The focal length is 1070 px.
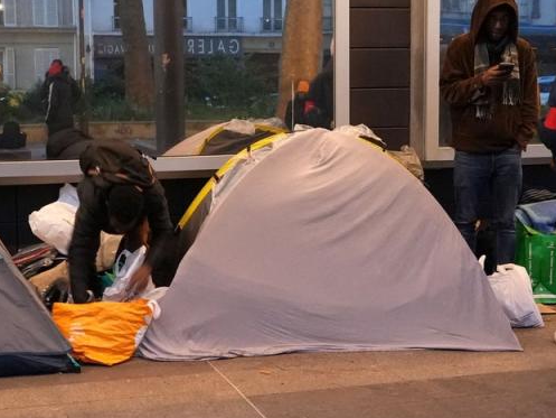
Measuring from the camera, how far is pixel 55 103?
7317 millimetres

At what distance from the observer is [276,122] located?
25.7ft

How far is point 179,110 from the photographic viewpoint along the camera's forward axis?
302 inches

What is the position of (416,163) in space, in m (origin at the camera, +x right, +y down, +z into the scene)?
(0.93, -0.31, 7.30)

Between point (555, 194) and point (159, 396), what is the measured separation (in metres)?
3.96

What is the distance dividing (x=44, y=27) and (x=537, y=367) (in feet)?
13.1

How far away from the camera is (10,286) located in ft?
17.0

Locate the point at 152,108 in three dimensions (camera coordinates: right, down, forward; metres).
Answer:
(-0.89, -0.72, 7.63)

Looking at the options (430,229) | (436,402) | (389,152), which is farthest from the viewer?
(389,152)

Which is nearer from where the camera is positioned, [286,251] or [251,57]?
[286,251]

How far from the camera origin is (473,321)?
233 inches

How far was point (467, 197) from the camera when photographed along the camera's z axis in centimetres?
681

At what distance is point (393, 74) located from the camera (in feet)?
25.6

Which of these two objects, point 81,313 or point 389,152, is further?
point 389,152

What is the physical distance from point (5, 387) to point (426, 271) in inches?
90.3

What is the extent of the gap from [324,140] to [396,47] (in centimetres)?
198

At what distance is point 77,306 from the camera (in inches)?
218

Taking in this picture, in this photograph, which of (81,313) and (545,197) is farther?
(545,197)

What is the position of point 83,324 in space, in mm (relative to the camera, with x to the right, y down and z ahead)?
(-1008, 598, 5527)

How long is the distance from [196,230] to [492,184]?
76.4 inches

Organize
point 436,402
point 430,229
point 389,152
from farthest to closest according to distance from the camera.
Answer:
point 389,152 → point 430,229 → point 436,402

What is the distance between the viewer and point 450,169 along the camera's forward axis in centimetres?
802

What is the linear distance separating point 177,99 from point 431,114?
1819 mm
